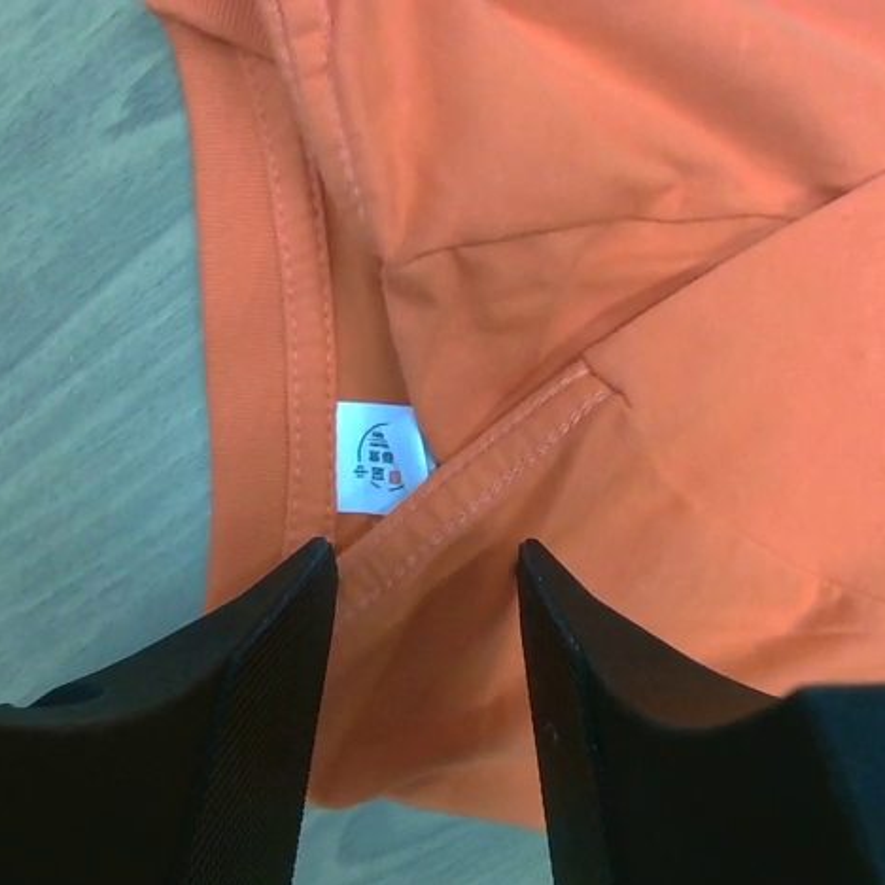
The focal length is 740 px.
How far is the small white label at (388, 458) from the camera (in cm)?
17.5
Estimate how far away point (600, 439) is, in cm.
15.7
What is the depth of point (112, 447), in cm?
16.7
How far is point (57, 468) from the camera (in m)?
0.167
